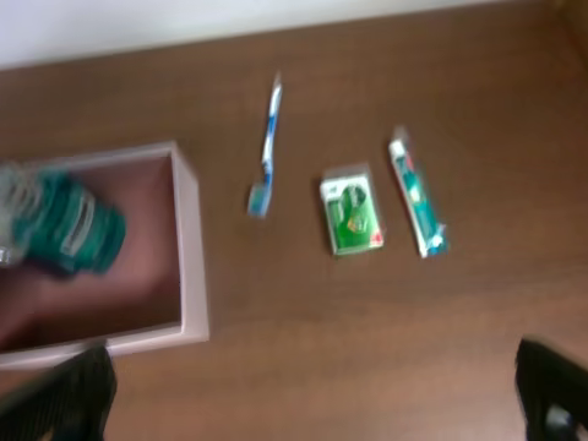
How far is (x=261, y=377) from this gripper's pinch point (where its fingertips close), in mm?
352

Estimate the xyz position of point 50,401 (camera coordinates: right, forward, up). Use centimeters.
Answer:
(-4.5, 7.4, -3.3)

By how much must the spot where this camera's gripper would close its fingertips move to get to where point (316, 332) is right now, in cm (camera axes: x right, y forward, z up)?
(2.3, 33.7, -8.7)

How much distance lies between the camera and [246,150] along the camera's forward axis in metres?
0.515

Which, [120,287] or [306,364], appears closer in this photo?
[306,364]

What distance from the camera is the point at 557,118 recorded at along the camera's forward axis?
51.1cm

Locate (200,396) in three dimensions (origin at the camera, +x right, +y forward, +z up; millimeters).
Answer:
(-97, 416, -183)

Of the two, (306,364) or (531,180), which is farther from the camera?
(531,180)

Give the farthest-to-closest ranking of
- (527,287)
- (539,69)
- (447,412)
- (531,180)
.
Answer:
(539,69), (531,180), (527,287), (447,412)

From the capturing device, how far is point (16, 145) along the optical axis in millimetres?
533

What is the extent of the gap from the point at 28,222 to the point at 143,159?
0.126 metres

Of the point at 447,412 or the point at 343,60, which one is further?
the point at 343,60

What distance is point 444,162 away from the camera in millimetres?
496

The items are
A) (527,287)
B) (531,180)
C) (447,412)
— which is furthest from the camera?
(531,180)

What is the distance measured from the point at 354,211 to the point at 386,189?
0.217 ft

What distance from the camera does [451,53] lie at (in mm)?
555

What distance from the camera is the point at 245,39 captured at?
22.81 inches

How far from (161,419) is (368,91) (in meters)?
0.467

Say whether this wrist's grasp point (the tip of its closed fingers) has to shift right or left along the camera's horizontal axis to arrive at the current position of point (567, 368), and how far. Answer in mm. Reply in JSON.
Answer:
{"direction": "right", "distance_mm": 51}

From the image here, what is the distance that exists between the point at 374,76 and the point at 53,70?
0.458 meters

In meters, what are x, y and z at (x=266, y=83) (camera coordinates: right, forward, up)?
(-0.038, 0.550, 0.189)

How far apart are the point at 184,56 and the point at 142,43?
0.068 metres

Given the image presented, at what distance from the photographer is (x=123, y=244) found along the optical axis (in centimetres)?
47.7

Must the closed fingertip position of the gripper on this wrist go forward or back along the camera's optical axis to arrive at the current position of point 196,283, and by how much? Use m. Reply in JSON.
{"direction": "forward", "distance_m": 0.319}

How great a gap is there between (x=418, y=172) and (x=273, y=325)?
0.839 ft

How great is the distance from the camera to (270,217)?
1.576ft

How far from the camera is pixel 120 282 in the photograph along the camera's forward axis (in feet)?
1.512
